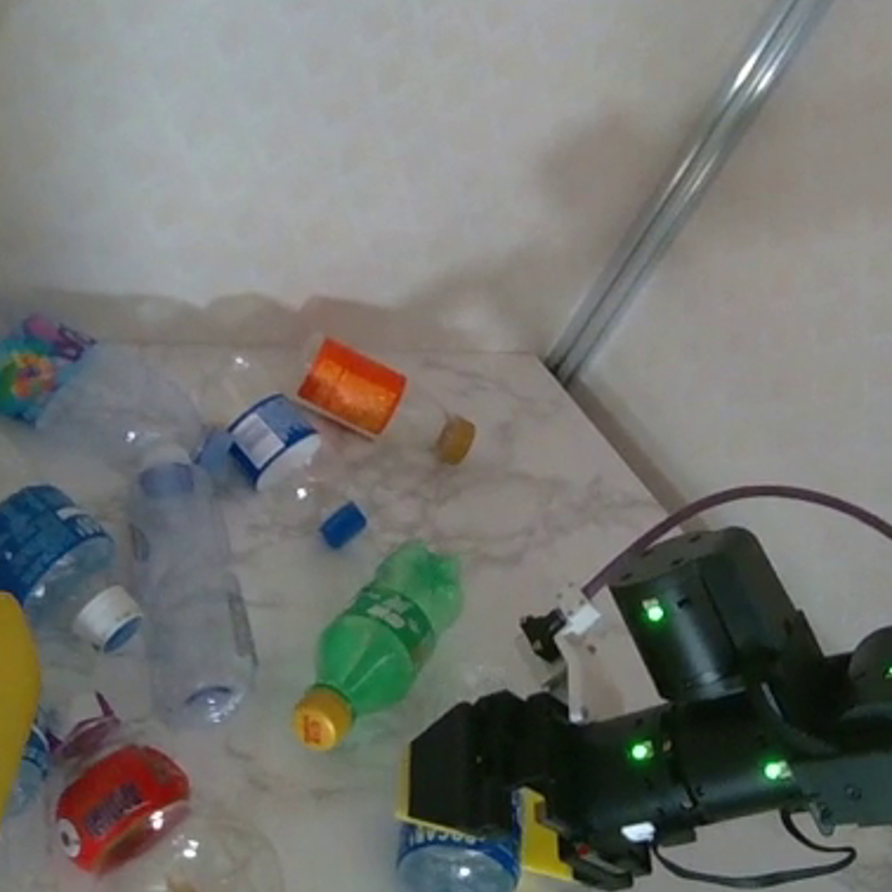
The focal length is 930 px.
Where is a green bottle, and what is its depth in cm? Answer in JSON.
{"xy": [376, 647], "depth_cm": 52.6}
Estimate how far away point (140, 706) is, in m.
0.492
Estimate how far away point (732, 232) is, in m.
0.926
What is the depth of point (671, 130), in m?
0.899
